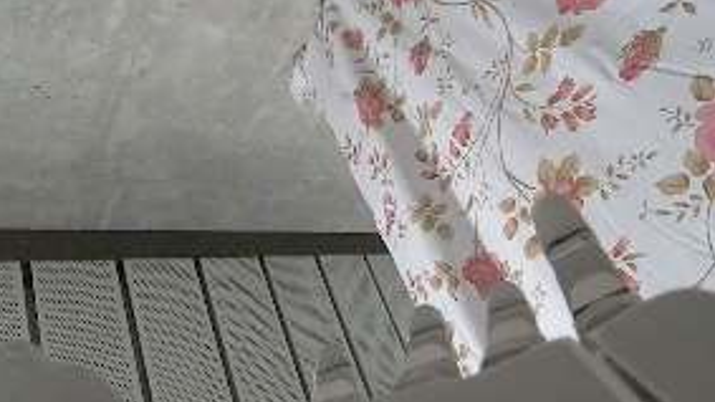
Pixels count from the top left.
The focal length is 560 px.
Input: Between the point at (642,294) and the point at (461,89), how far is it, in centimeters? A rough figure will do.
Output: 30 cm
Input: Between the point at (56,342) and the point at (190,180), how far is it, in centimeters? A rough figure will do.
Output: 44 cm
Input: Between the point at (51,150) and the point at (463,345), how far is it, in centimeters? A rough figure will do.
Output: 92 cm
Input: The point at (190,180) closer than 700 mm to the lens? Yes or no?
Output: no
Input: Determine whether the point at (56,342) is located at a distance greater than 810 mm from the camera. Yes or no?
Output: yes
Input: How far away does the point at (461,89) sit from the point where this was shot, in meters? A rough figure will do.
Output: 0.69 m
